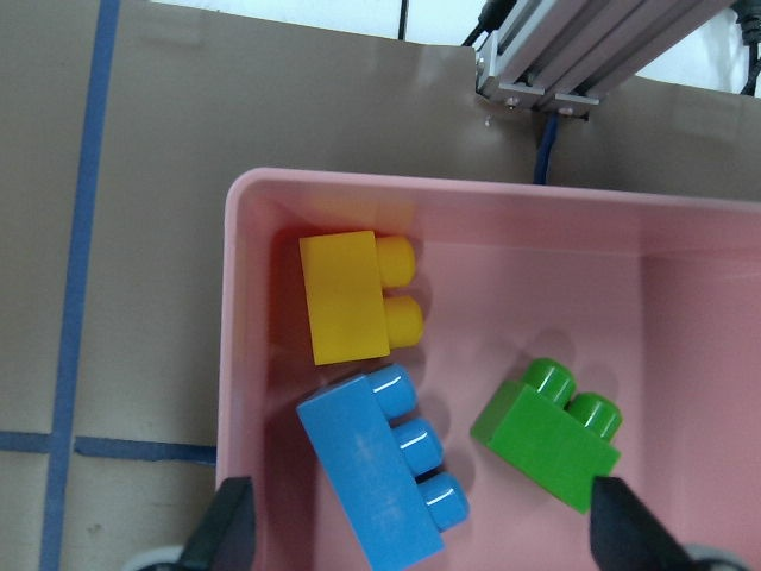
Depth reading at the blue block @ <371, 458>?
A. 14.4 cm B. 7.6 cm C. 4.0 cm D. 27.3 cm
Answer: D
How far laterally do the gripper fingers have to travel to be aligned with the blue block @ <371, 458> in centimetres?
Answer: 1.9 cm left
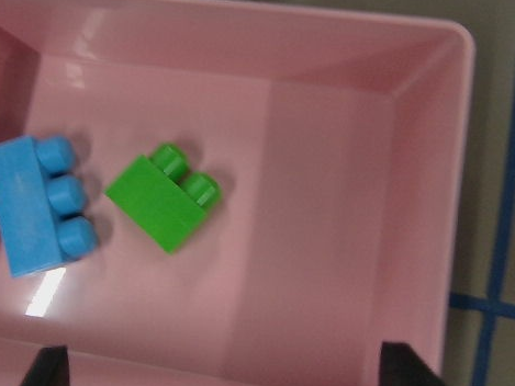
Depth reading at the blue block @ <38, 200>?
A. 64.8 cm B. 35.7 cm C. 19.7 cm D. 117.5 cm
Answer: B
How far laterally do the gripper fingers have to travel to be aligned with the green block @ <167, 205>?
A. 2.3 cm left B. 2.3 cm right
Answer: A
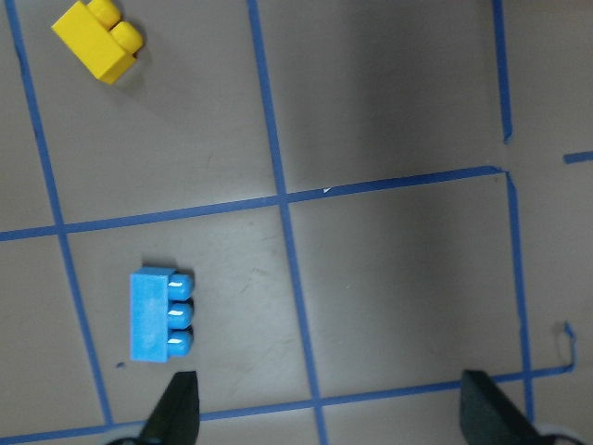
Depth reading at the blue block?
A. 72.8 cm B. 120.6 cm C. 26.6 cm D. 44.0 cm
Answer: D
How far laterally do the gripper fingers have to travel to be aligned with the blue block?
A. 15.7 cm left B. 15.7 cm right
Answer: A
